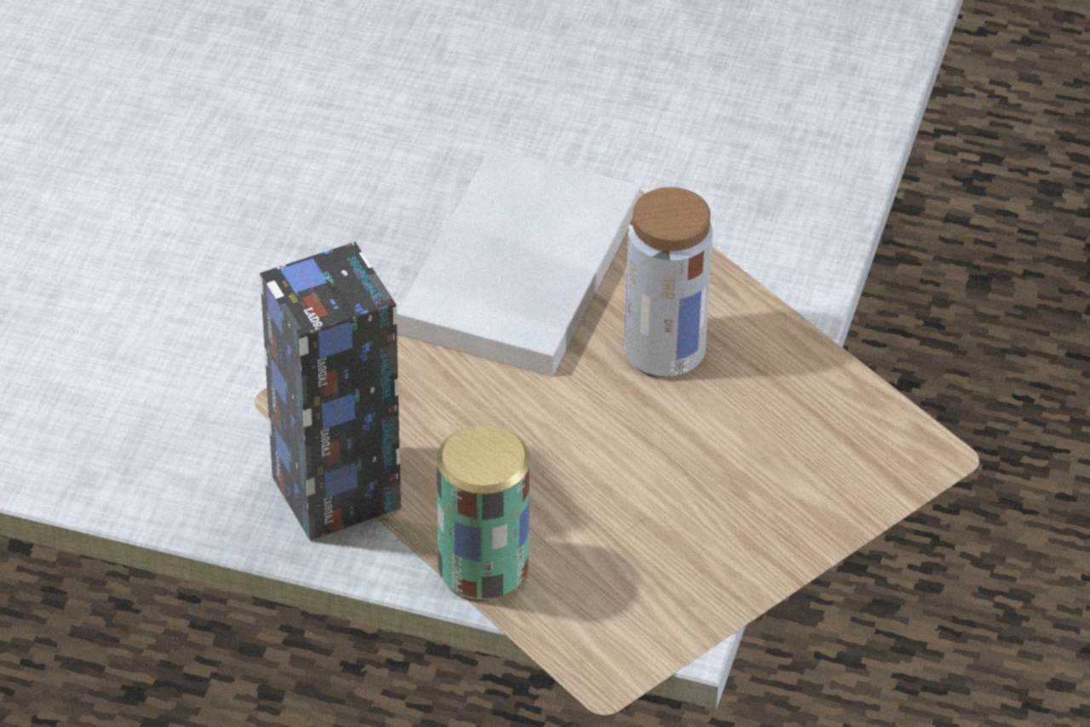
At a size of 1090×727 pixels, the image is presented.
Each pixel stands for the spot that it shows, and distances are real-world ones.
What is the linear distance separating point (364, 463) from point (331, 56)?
0.529m

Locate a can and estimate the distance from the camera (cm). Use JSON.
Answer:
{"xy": [483, 511], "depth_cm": 253.9}

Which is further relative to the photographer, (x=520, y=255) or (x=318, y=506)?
(x=520, y=255)

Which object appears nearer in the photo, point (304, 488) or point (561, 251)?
point (304, 488)

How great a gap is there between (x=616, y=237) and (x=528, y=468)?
1.184ft

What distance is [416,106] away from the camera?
2986 mm

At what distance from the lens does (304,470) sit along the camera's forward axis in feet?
8.527

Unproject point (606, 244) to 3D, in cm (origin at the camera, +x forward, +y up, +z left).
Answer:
(284.0, 9.4, -4.9)

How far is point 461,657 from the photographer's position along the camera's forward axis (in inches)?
148.50

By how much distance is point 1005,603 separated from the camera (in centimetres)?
383.3

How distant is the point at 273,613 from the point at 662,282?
1223mm

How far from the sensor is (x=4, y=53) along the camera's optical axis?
3.027m

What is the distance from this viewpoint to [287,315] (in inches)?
98.82

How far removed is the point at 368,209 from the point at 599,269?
8.06 inches

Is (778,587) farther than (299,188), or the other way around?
(299,188)

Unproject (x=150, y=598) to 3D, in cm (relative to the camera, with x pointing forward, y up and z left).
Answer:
(382.2, -24.9, 41.8)

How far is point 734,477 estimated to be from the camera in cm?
269.9

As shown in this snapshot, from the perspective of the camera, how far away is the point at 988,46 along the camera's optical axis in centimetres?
446.7
